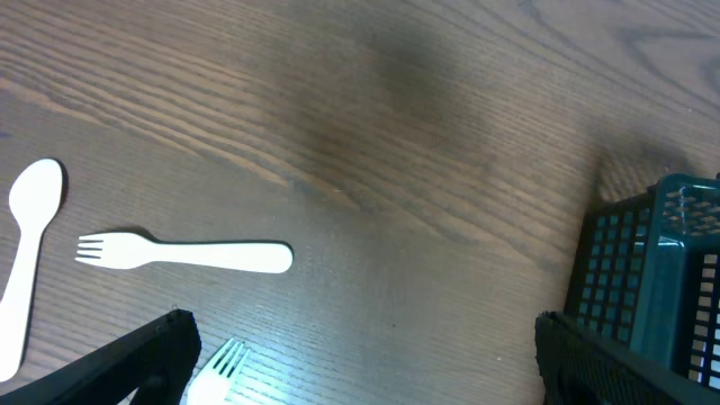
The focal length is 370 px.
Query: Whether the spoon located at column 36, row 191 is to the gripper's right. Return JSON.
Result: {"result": false}
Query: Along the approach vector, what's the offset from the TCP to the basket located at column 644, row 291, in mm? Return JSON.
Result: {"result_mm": 119}
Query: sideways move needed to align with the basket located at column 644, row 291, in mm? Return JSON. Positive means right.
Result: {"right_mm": 187}
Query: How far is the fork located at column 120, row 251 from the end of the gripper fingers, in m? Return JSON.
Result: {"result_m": 0.256}
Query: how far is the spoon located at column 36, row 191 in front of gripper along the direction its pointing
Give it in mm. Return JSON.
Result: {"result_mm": 179}
